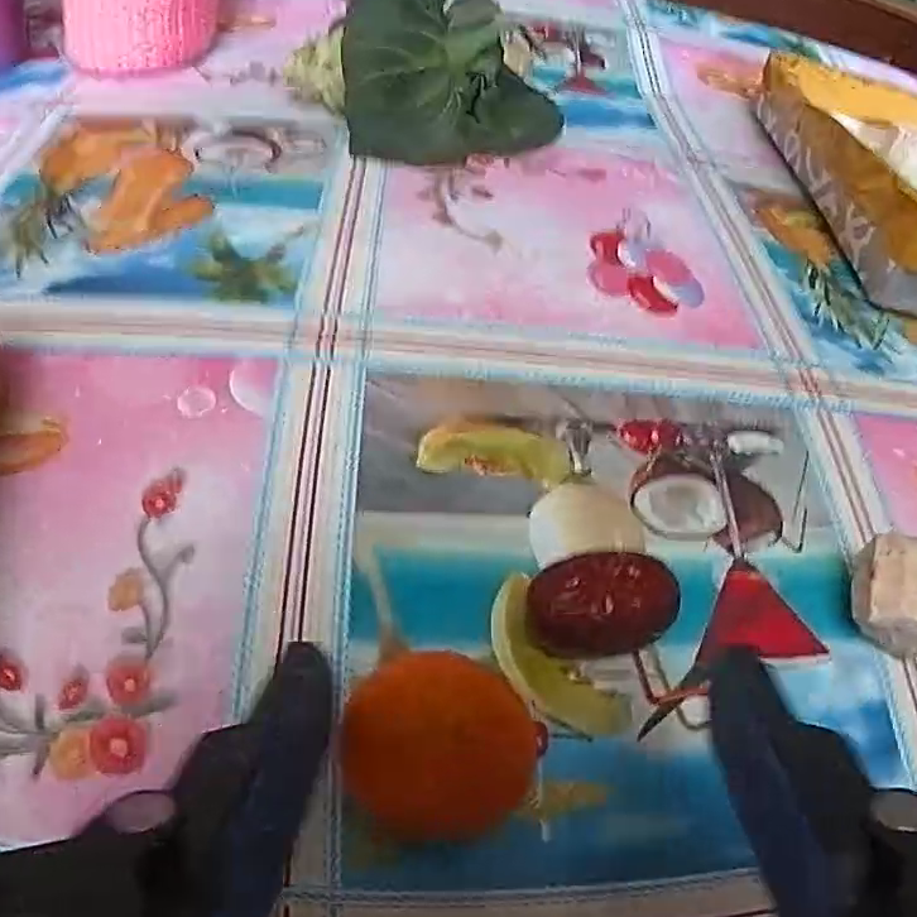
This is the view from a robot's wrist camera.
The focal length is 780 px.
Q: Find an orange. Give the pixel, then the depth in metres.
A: (438, 744), 0.12 m
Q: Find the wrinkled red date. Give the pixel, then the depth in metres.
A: (605, 599), 0.15 m
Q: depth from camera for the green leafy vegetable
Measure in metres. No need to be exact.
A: 0.28
